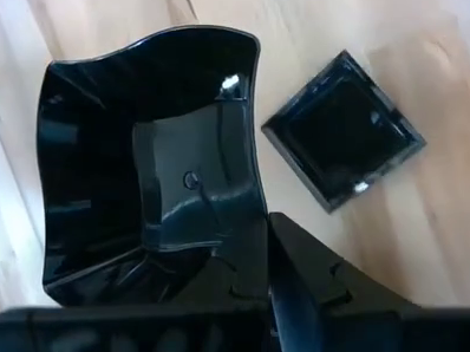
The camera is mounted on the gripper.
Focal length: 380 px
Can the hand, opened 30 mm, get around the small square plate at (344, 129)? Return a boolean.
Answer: False
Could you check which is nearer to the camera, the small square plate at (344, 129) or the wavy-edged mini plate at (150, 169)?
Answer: The wavy-edged mini plate.
